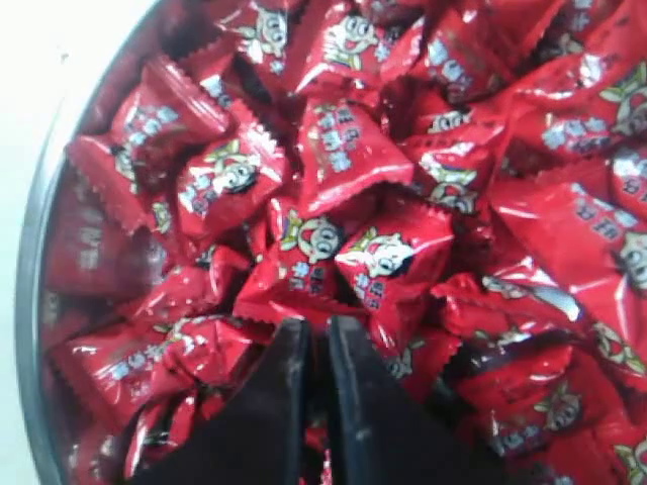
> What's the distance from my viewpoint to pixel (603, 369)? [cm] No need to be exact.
12 cm
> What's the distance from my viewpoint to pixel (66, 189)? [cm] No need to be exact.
14 cm
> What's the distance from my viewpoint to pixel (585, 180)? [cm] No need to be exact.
11 cm
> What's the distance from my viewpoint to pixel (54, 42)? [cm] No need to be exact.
18 cm
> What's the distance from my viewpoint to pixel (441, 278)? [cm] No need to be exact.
12 cm
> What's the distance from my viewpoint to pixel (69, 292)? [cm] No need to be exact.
15 cm
